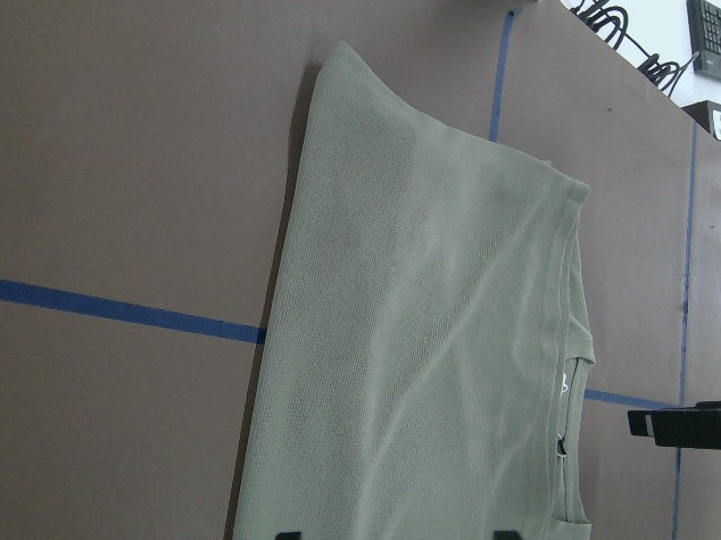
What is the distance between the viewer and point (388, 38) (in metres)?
0.414

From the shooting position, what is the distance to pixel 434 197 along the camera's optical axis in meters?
0.432

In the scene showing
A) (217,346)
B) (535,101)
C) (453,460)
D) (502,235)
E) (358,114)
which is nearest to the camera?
(217,346)

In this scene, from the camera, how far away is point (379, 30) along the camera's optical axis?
1.342 ft

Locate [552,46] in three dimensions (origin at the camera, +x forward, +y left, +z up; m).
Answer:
(0.547, -0.198, 0.232)

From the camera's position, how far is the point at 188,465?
0.303m

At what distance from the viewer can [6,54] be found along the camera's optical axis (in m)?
0.264

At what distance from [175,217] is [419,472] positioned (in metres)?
0.257

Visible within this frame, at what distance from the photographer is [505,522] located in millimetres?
454

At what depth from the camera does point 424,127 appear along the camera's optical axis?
1.414 ft

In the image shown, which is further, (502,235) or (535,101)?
(535,101)

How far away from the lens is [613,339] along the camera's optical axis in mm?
580

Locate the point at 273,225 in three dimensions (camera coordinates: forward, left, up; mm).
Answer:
(346, 57, 29)

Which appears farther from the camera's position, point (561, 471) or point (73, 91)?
point (561, 471)

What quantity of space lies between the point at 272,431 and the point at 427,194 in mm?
217

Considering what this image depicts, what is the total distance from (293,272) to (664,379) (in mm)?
527

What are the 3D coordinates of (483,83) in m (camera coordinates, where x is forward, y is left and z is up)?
(0.479, -0.112, 0.169)

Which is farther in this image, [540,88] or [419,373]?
[540,88]

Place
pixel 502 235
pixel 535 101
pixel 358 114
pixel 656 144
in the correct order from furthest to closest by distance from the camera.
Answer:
pixel 656 144
pixel 535 101
pixel 502 235
pixel 358 114

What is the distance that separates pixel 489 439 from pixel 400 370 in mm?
119

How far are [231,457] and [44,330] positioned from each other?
12.7cm

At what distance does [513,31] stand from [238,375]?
1.354ft

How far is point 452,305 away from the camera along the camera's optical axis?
433 millimetres
